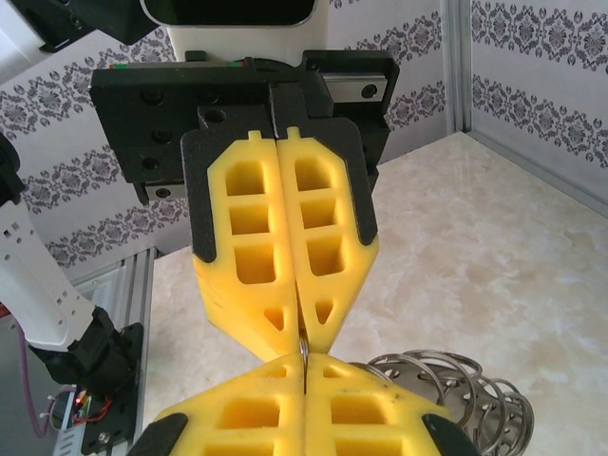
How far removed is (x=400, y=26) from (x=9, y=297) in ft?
2.409

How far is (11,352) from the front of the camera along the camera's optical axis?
2.245 ft

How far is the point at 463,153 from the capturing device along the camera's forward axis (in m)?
0.737

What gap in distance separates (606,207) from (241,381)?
660 mm

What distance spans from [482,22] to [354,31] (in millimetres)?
228

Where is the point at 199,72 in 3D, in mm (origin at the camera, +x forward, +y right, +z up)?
(113, -32, 48)

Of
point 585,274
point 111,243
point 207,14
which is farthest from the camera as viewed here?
point 111,243

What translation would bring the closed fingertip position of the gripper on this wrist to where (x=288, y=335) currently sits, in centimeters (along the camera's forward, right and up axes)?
(0.0, -0.5, 0.9)

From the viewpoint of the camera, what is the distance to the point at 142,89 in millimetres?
108

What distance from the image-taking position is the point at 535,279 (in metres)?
0.487

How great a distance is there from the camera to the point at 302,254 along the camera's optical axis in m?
0.099

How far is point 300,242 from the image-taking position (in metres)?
0.100

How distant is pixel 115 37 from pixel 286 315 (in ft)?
0.519

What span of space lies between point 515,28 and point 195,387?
736 millimetres

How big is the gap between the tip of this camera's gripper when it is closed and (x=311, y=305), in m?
0.017

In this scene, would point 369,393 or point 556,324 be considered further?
point 556,324

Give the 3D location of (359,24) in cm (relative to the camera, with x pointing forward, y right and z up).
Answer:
(67.2, 10.0, 37.6)

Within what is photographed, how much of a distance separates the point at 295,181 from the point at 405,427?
67 millimetres

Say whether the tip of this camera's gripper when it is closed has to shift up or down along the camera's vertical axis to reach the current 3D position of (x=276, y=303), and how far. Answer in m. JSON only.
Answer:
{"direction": "up", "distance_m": 0.017}

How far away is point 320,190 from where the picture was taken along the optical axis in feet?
0.346

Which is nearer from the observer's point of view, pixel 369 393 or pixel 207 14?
pixel 369 393

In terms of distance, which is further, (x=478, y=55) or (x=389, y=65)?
(x=478, y=55)

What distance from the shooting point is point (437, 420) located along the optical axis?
0.061m

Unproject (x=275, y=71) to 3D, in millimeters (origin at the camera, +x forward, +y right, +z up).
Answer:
(121, -10, 52)

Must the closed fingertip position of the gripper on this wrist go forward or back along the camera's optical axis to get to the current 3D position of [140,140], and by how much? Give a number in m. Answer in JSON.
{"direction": "forward", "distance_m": 0.029}

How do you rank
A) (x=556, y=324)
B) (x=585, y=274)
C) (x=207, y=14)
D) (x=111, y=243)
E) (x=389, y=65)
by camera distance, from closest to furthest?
(x=207, y=14) < (x=389, y=65) < (x=556, y=324) < (x=585, y=274) < (x=111, y=243)

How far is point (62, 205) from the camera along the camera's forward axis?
70.8 centimetres
